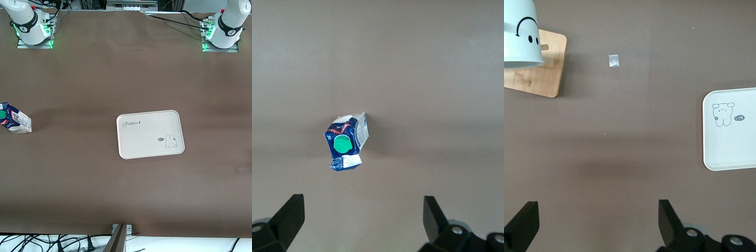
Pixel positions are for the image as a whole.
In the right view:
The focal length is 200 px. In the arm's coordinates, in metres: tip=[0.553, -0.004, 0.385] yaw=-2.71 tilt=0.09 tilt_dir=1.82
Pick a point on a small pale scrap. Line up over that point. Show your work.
Small pale scrap: at (613, 61)
Going straight down, the gripper lands at: (611, 126)
Error right in the image ≈ 0.012 m
Error up in the image ≈ 0.166 m
Image right, in the arm's axes = (cos(yaw), sin(yaw)) = (cos(-2.71), sin(-2.71)) = (-0.908, -0.418)
Image up, in the arm's axes = (-sin(yaw), cos(yaw)) = (0.418, -0.908)
Move = error right × image right + error up × image up = 0.012 × (-0.908, -0.418) + 0.166 × (0.418, -0.908) = (0.058, -0.156) m
Goal = tip + move = (0.553, -0.004) + (0.058, -0.156) = (0.611, -0.160) m
Distance to move = √(0.058² + (-0.156)²) = 0.166 m
Already lined up (within 0.02 m)? 0.166 ≥ 0.02, so no
